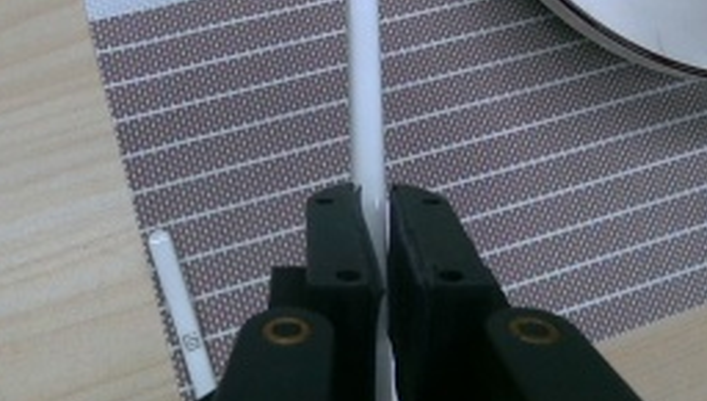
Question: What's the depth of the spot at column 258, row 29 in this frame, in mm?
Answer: Its depth is about 211 mm.

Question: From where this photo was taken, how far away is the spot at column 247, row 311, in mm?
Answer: Its depth is about 189 mm.

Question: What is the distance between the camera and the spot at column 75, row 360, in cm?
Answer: The camera is 18.0 cm from the spot at column 75, row 360.

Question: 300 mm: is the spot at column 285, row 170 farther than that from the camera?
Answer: no

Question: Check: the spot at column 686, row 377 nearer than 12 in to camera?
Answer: yes

